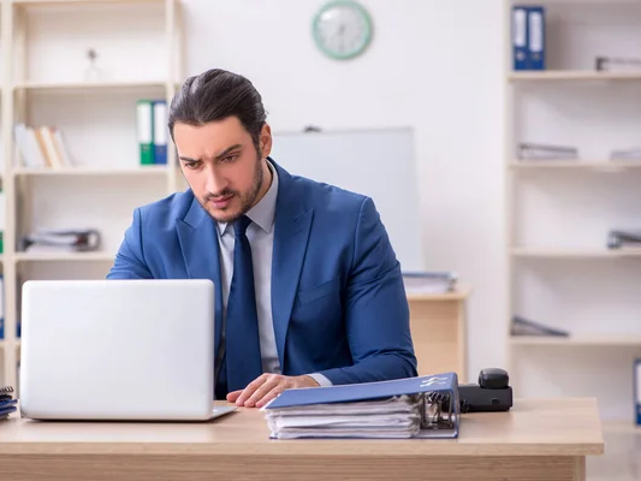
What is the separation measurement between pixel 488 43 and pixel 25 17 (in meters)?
2.27

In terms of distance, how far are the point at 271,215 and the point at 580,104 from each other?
3395 millimetres

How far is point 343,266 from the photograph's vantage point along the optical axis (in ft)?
7.74

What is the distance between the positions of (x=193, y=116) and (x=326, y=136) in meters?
2.79

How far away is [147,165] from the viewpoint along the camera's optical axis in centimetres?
541

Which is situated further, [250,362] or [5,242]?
[5,242]

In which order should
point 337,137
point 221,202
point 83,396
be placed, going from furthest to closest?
point 337,137, point 221,202, point 83,396

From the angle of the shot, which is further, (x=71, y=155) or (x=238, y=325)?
(x=71, y=155)

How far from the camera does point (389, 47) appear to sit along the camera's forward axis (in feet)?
18.1

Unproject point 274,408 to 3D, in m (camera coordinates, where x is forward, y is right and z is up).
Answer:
(1.71, -0.07, -0.25)

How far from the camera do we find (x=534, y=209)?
551cm

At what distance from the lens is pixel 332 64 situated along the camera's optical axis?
5.56 metres

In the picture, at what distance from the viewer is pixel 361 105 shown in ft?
18.2

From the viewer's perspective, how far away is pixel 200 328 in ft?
5.95

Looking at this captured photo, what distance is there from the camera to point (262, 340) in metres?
2.35

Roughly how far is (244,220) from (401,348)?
0.41 metres

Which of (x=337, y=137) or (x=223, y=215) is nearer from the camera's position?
(x=223, y=215)

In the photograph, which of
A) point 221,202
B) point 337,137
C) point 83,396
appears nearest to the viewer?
point 83,396

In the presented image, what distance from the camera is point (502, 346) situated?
18.2 feet

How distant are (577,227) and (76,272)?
8.05 ft

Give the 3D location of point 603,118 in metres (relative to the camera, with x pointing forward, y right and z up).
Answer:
(5.47, 1.34, 0.58)

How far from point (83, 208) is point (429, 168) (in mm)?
1715

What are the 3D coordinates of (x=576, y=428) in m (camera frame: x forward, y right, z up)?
(1.76, 0.39, -0.29)
